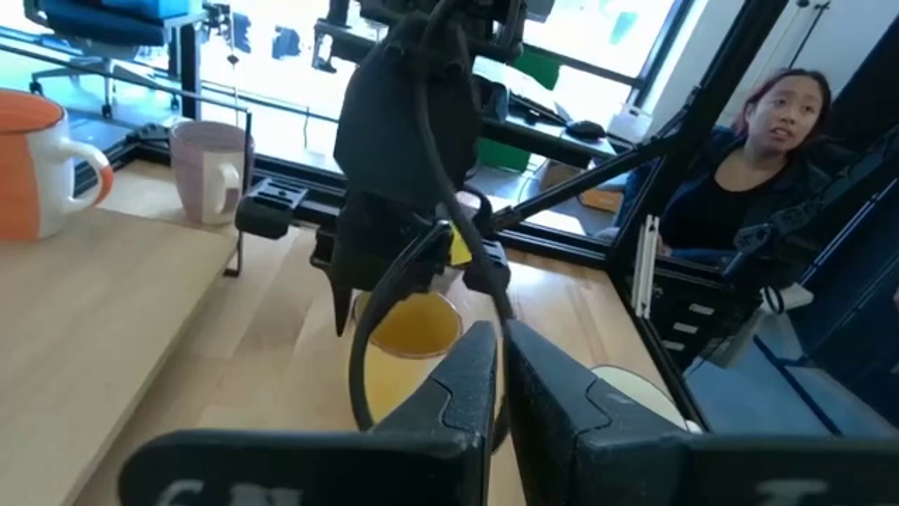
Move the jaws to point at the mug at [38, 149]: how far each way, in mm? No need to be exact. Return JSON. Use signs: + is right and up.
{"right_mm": -326, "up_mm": 16}
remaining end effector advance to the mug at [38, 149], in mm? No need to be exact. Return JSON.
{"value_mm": 251}
